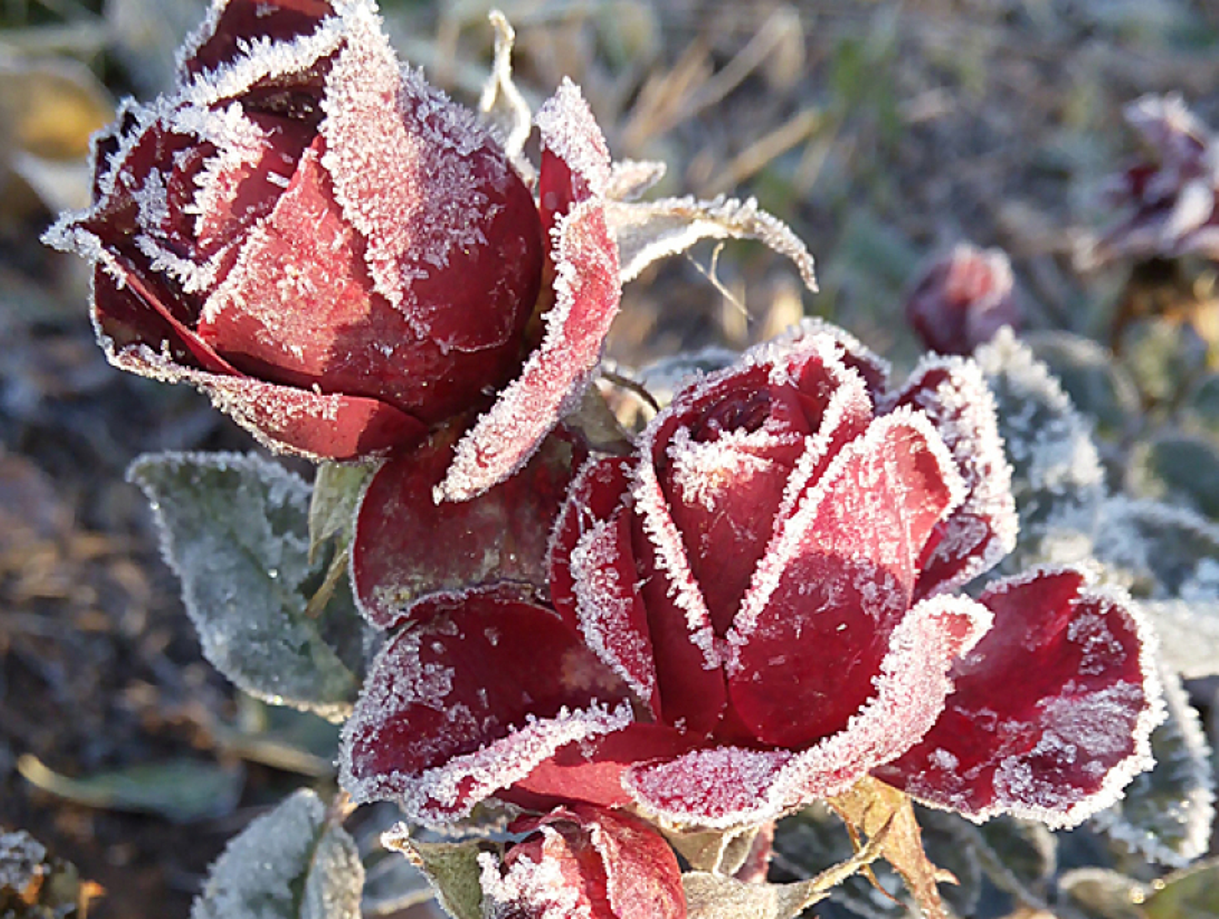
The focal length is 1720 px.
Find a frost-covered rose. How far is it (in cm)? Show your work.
Position in the image: (773, 624)
Edges: (366, 687), (1117, 601)
Size in pixels = √((1117 - 366)² + (687 - 601)²) = 756 px
Real size ≈ 6.4 cm
Distance = focal length · real size / size in pixels = 1720 · 6.4 / 756 = 14.6 cm
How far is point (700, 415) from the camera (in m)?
0.147
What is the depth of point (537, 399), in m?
0.143
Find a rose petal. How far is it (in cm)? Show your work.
Position in the image: (567, 313)
Edges: (506, 476), (587, 106)
Size in pixels = √((587 - 506)² + (476 - 106)²) = 379 px
Real size ≈ 3.2 cm
Distance = focal length · real size / size in pixels = 1720 · 3.2 / 379 = 14.5 cm
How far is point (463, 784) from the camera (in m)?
0.139
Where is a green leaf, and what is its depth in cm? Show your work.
Position in the image: (254, 577)
Edges: (179, 453), (340, 717)
Size in pixels = √((340 - 179)² + (717 - 453)²) = 309 px
Real size ≈ 3.4 cm
Distance = focal length · real size / size in pixels = 1720 · 3.4 / 309 = 18.9 cm
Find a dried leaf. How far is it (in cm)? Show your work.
Position in the image: (694, 227)
Edges: (610, 225), (798, 237)
Size in pixels = √((798 - 610)² + (237 - 225)²) = 188 px
Real size ≈ 1.7 cm
Distance = focal length · real size / size in pixels = 1720 · 1.7 / 188 = 15.6 cm
